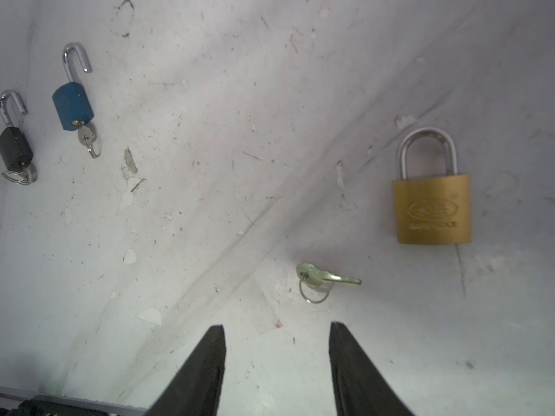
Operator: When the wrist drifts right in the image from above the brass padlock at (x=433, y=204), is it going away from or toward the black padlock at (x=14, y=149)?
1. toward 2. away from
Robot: 2.
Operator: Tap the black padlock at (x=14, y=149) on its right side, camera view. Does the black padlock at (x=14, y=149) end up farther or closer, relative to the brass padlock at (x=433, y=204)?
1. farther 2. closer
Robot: 1.
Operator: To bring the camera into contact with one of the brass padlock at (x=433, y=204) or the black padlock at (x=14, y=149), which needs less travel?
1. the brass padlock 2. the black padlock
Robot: 1.
